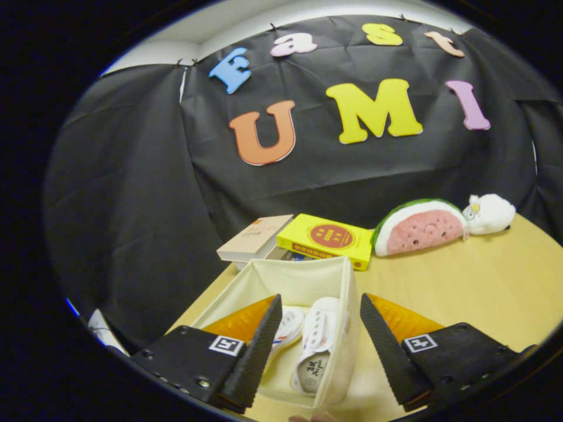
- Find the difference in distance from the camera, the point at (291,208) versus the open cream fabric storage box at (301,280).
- 0.558 metres.
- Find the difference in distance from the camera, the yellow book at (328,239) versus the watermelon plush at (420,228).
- 0.117 metres.
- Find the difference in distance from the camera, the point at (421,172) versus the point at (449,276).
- 0.332 metres.
